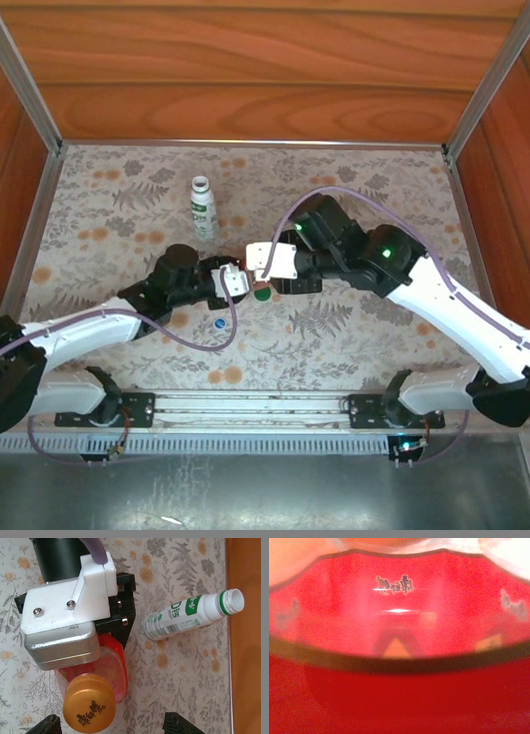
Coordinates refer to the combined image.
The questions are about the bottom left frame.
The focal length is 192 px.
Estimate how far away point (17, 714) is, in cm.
32.0
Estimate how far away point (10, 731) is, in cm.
31.3
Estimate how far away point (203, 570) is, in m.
0.57
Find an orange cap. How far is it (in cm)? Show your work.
Position in the image: (89, 709)
Edge pixels: (86, 733), (94, 674)
Apparent size = sqrt((94 - 86)**2 + (733 - 674)**2) = 60 px
Real size ~ 3.4 cm
Distance = focal length * real size / apparent size = 192 * 3.4 / 60 = 10.9 cm
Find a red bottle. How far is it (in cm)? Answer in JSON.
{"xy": [115, 667], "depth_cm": 14.3}
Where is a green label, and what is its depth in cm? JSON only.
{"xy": [192, 606], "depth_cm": 32.7}
